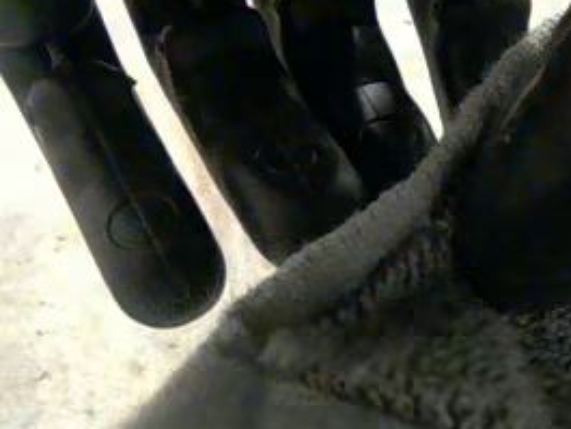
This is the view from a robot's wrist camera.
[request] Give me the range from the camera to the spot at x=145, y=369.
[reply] approx. 630 millimeters
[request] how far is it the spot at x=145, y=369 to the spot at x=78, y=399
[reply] approx. 50 millimeters
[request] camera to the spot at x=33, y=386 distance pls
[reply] approx. 621 millimeters
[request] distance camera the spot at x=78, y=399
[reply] approx. 618 millimeters
